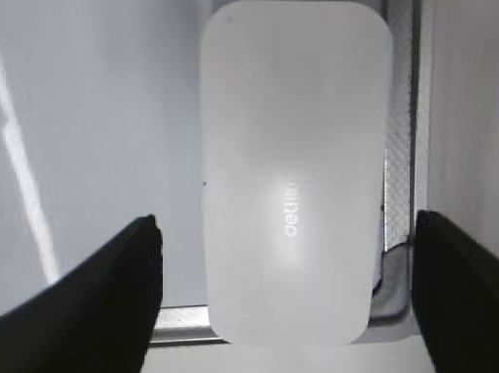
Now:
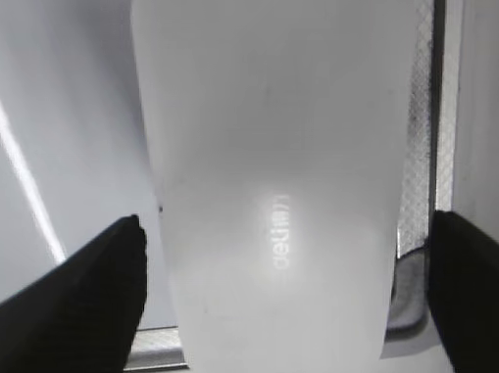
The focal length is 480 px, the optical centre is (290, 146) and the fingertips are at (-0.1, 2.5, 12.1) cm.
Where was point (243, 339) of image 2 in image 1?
[258, 300]
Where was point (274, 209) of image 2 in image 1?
[288, 188]
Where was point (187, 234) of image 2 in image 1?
[223, 206]
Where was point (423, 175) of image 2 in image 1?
[405, 180]
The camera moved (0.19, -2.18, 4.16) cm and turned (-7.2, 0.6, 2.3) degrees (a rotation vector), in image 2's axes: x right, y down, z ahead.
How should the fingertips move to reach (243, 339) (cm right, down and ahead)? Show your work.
In image 1: (258, 300)
Lens distortion: small
With the camera's turn undone = (258, 300) rotated by (7.2, -0.6, -2.3) degrees = (259, 237)
Shift in y = 237 − 339 = -102 px
Pixels from centre = 237 − 146 = 91 px
Depth = (focal length × move down − pixels from centre × move ahead) ÷ shift = (480 × (-2.18) − 91 × 4.16) ÷ (-102) = (-1046.4 − 378.56) ÷ (-102) = -1424.96 ÷ (-102) = 14.0 cm
Right of the camera = (x − centre x) × depth ÷ focal length = (243 − 290) × 14.0 ÷ 480 = -1.4 cm
Down from the camera = (y − centre y) × depth ÷ focal length = (339 − 146) × 14.0 ÷ 480 = 5.6 cm
From the fingertips = (right, down, depth) − fingertips = (-1.4, 5.6, 14.0) − (-0.1, 2.5, 12.1) = (-1.3, 3.1, 1.9) cm
Between the fingers? no
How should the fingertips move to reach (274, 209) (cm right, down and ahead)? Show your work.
In image 1: (288, 188)
Lens distortion: small
With the camera's turn undone = (288, 188) rotated by (7.2, -0.6, -2.3) degrees = (283, 128)
Shift in y = 128 − 209 = -81 px
Pixels from centre = 128 − 146 = -18 px
Depth = (focal length × move down − pixels from centre × move ahead) ÷ shift = (480 × (-2.18) − (-18) × 4.16) ÷ (-81) = (-1046.4 − (-74.88)) ÷ (-81) = -971.52 ÷ (-81) = 12.0 cm
Right of the camera = (x − centre x) × depth ÷ focal length = (274 − 290) × 12.0 ÷ 480 = -0.4 cm
Down from the camera = (y − centre y) × depth ÷ focal length = (209 − 146) × 12.0 ÷ 480 = 1.6 cm
From the fingertips = (right, down, depth) − fingertips = (-0.4, 1.6, 12.0) − (-0.1, 2.5, 12.1) = (-0.3, -0.9, -0.1) cm
Between the fingers? yes
